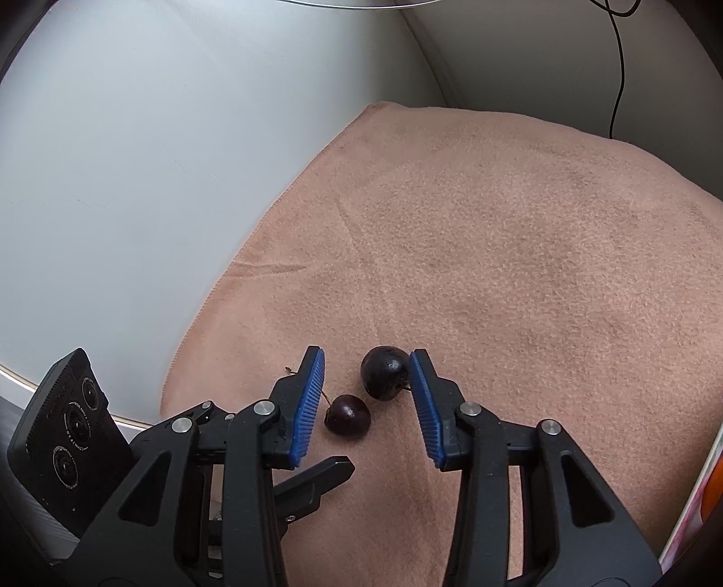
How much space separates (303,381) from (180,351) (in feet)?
0.746

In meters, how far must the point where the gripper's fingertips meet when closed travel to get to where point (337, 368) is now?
0.035

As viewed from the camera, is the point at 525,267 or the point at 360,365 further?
the point at 360,365

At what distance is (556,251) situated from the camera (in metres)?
0.120

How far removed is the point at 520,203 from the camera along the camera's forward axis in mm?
142

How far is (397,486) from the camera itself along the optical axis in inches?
4.32

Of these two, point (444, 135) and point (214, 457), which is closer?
point (214, 457)

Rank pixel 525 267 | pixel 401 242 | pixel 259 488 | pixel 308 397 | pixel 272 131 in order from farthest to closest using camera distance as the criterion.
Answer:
1. pixel 272 131
2. pixel 401 242
3. pixel 525 267
4. pixel 308 397
5. pixel 259 488

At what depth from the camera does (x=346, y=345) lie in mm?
162

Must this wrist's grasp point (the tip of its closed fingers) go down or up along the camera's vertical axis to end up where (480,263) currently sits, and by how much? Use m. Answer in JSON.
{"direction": "up", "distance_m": 0.048}

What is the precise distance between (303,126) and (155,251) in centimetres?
18.5

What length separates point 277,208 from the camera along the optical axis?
25.6 centimetres

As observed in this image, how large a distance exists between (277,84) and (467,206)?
0.677 ft

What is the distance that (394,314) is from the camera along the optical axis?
155 millimetres

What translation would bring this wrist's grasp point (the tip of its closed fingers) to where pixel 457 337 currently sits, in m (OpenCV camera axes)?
(0.046, -0.011, 0.003)

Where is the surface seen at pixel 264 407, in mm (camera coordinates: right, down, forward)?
(-30, 36, 74)

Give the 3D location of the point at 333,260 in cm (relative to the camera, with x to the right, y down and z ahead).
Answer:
(-2.1, -1.8, 19.7)

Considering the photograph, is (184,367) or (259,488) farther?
(184,367)

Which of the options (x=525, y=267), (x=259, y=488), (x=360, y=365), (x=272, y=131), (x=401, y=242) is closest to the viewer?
(x=259, y=488)

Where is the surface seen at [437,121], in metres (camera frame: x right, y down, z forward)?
(0.066, -0.148, 0.213)

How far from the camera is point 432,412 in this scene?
7.2 cm

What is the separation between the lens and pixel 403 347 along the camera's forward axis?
0.144 m

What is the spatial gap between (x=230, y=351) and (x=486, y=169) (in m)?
0.243

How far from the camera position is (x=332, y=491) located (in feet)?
0.400

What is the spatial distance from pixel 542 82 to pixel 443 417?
1.180ft

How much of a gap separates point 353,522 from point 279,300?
6.43 inches

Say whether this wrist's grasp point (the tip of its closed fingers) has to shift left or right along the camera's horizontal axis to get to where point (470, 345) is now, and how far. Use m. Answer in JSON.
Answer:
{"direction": "right", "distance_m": 0.051}
